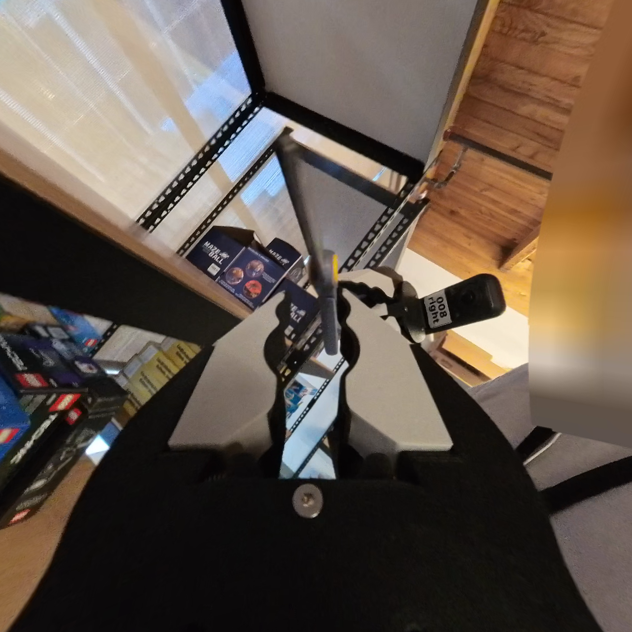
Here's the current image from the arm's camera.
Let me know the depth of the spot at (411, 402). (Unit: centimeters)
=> 7.3 centimeters
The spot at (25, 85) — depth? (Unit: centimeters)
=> 48.3 centimeters
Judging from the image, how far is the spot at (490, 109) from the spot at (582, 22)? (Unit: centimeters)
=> 61.9 centimeters
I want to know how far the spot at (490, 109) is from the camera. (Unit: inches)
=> 80.3 inches
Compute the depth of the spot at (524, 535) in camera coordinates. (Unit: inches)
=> 1.9 inches
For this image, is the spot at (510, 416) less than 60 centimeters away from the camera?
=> yes
